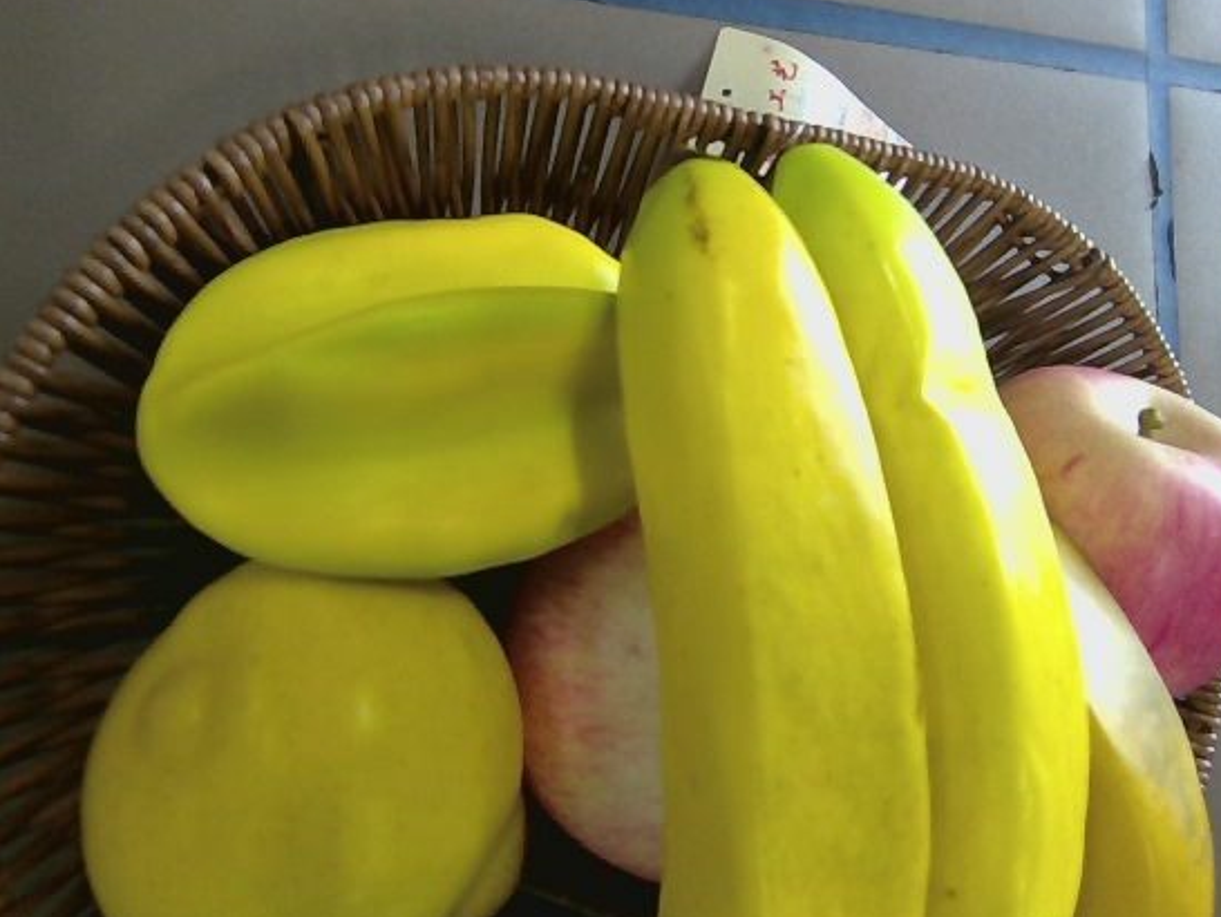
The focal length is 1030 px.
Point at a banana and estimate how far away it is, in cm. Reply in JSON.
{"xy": [792, 728], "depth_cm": 14.3}
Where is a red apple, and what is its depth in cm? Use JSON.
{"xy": [1179, 511], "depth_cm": 22.1}
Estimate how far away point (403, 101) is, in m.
0.198
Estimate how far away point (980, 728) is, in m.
0.156
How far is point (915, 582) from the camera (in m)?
0.159
